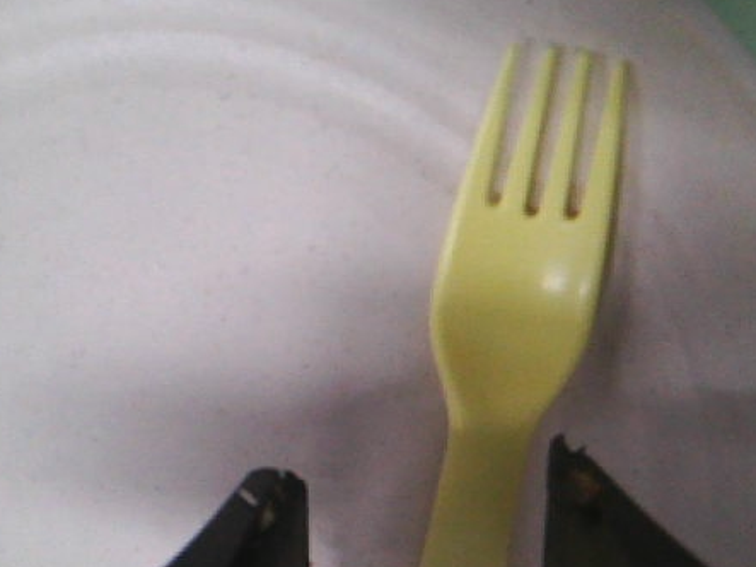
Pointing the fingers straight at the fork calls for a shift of 1.4 cm to the right and 3.1 cm up.
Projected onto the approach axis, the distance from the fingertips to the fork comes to 2.1 cm.
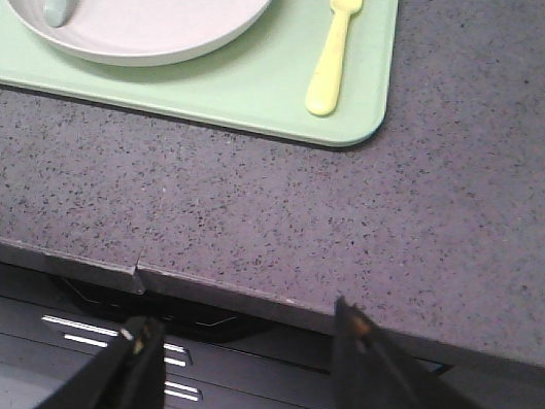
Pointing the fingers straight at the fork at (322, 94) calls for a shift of 5.8 cm to the right and 2.1 cm up.
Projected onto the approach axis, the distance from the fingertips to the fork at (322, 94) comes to 27.8 cm.
